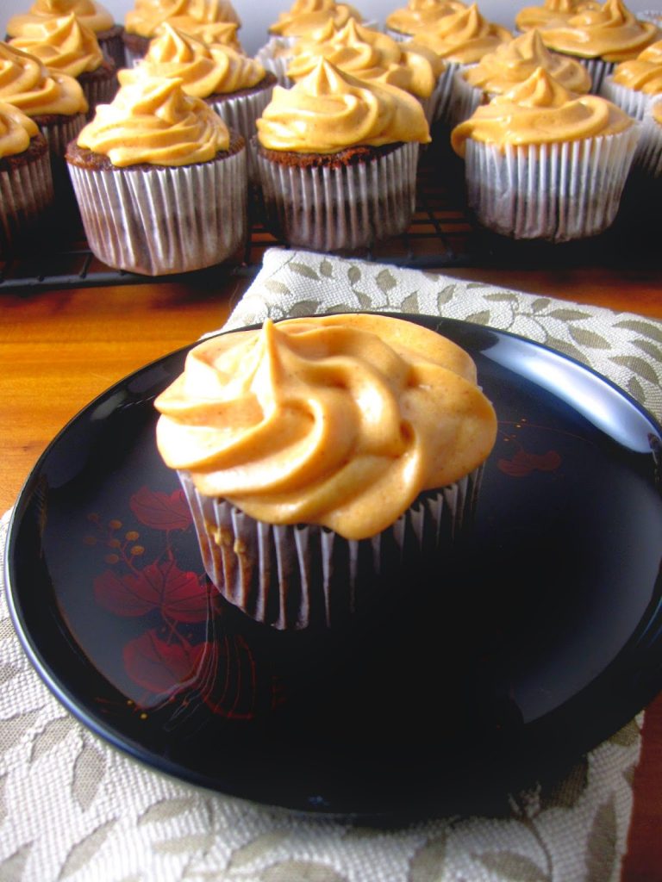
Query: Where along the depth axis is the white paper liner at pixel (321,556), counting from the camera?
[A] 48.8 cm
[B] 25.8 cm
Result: B
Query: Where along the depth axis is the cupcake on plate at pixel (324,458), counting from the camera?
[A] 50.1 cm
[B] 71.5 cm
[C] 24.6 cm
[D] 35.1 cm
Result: C
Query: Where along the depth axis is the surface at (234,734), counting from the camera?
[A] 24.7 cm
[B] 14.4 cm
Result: A
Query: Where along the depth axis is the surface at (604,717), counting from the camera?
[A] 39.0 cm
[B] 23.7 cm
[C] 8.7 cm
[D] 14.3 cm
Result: B
